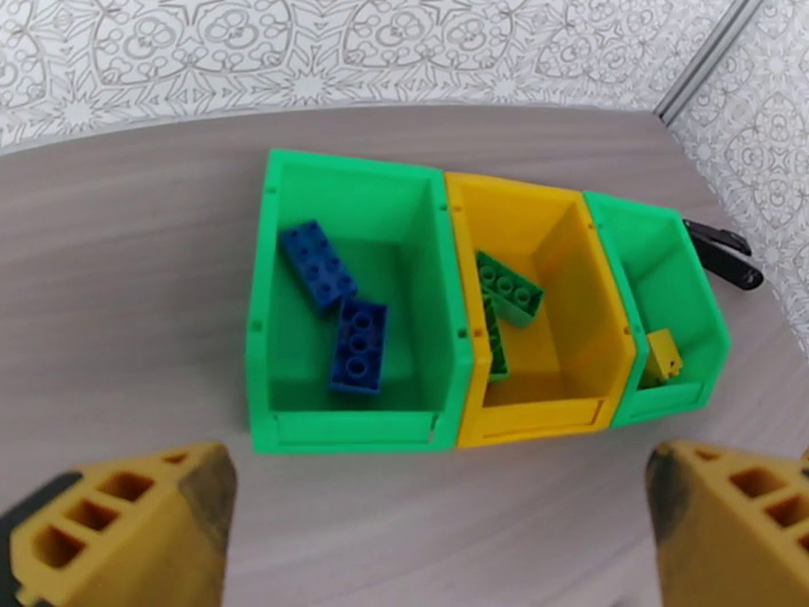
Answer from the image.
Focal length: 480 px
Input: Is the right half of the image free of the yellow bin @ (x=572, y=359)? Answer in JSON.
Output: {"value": "no"}
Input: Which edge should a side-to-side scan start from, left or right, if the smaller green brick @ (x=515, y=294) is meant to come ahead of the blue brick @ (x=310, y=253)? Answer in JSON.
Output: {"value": "right"}
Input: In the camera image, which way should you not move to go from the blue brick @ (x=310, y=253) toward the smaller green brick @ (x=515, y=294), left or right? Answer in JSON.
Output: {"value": "left"}
